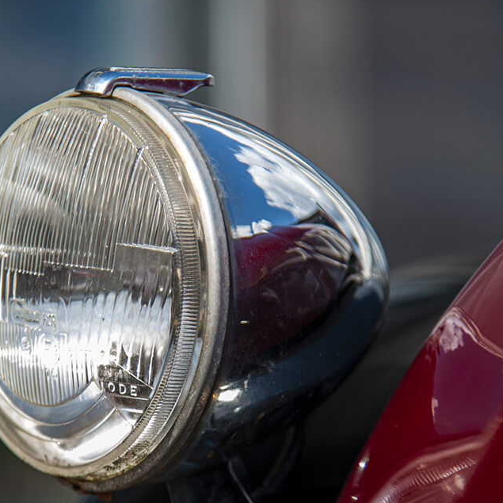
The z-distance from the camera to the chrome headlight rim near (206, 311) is 62.6 cm.
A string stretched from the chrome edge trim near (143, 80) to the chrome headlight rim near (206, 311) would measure 13.3 cm.
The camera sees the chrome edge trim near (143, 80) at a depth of 69.2 cm.
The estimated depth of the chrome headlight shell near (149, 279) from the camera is 64.3 cm.
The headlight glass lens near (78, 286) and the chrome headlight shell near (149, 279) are 4.8 cm apart.
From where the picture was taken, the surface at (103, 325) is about 66.5 cm away.
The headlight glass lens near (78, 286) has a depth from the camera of 67.6 cm.
